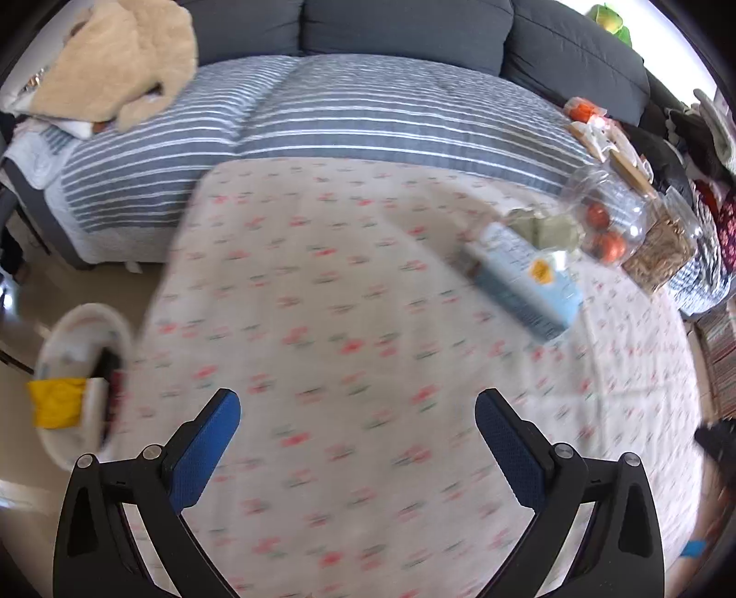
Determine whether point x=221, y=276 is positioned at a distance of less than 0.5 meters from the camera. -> yes
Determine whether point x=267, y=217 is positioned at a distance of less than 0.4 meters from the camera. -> yes
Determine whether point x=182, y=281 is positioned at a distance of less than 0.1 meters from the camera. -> no
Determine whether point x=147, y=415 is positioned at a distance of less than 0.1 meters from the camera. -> no
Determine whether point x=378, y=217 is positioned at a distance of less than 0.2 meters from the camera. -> no
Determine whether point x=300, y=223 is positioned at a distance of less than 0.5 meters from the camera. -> yes
